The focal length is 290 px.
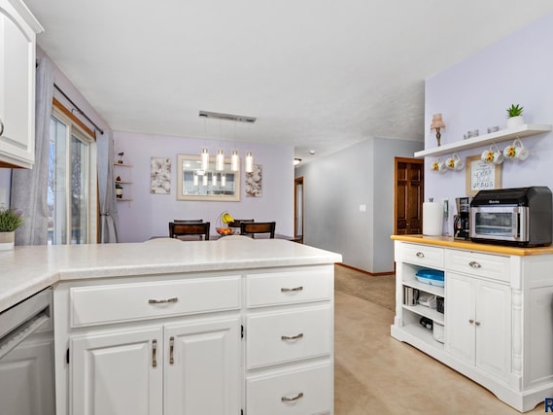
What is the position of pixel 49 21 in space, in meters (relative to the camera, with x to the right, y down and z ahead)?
(-1.57, -1.29, 2.06)

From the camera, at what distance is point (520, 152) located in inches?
78.7

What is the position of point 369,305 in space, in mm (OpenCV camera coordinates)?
(1153, 1211, 3578)

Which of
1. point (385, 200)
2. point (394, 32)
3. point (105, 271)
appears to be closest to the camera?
point (105, 271)

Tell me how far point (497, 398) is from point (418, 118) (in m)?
3.33

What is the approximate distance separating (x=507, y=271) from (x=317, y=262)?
4.09ft

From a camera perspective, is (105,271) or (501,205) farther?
(501,205)

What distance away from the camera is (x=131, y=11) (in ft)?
6.36

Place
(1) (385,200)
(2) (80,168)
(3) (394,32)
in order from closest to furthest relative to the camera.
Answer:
1. (3) (394,32)
2. (2) (80,168)
3. (1) (385,200)

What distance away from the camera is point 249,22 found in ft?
6.69

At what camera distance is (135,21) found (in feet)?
6.72

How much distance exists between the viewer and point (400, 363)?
7.34 feet

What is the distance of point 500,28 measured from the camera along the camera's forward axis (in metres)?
2.07

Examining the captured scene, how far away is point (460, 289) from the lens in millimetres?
2070

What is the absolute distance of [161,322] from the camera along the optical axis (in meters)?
1.26

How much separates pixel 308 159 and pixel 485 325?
18.9 feet

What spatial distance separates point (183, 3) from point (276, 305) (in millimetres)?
1909

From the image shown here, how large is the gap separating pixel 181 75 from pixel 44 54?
3.49 feet

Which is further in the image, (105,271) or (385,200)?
(385,200)

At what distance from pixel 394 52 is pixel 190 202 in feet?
12.7

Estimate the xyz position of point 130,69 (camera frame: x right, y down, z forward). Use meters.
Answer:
(-1.35, -1.28, 2.74)

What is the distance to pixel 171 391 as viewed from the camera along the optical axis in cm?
126

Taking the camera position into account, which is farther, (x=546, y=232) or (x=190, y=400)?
(x=546, y=232)
